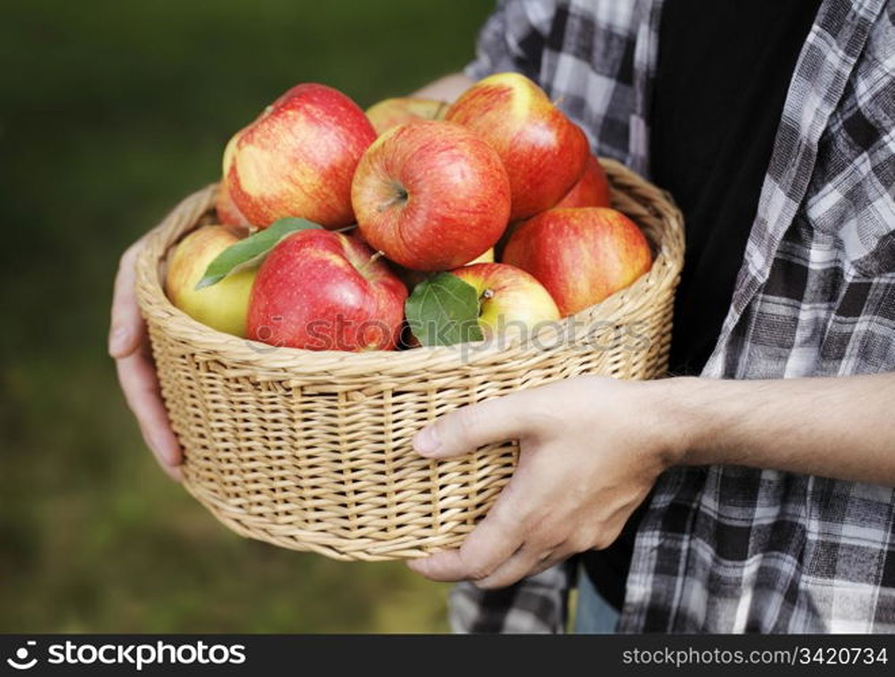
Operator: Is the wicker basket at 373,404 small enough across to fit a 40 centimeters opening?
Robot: yep
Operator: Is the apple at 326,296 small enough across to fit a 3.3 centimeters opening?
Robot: nope
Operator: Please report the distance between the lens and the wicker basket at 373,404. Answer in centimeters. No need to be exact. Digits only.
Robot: 79
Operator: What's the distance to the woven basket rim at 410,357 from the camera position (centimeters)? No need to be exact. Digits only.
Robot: 78
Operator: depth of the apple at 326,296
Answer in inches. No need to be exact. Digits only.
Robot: 32
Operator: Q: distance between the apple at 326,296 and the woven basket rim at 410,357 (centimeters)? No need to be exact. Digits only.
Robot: 7
